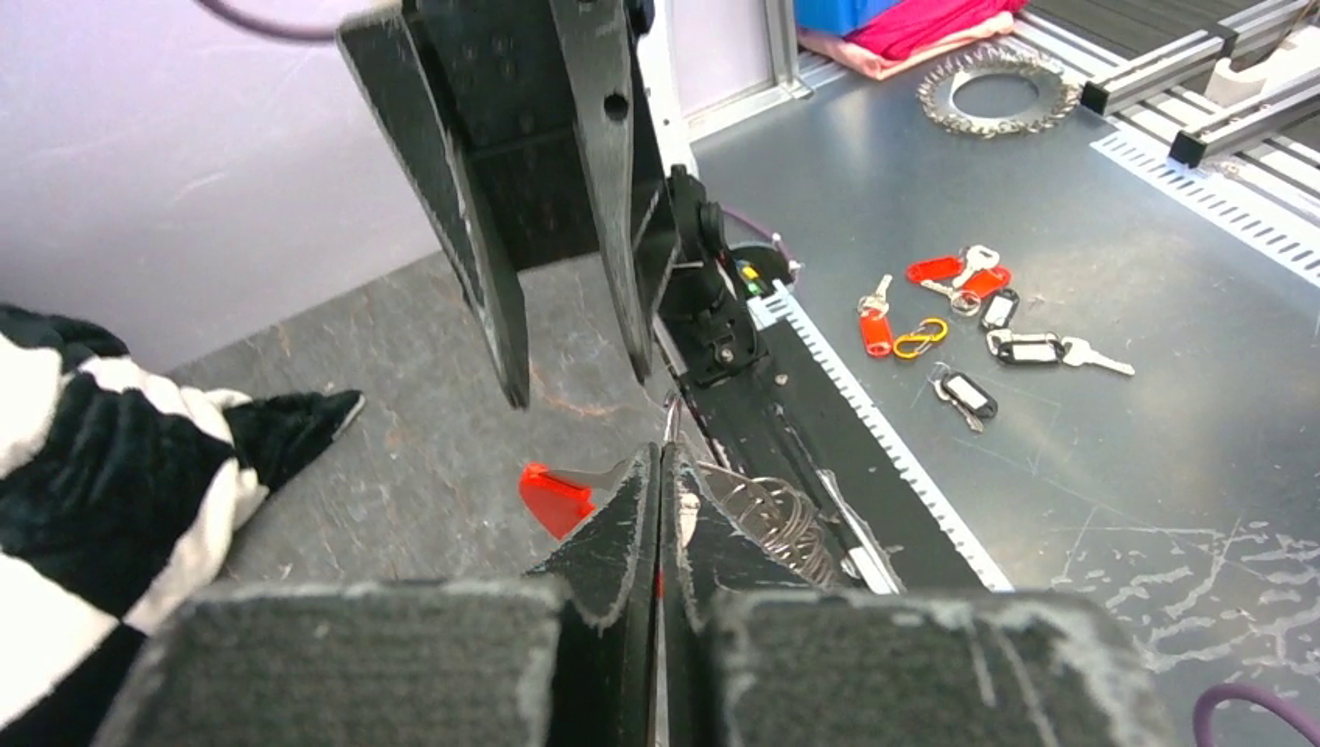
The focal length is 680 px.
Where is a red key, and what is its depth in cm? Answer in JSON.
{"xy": [937, 268], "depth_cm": 60.0}
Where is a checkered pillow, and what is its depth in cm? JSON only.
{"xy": [143, 459], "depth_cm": 51.9}
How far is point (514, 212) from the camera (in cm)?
24.3
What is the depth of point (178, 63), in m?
0.62
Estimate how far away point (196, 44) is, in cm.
62.0
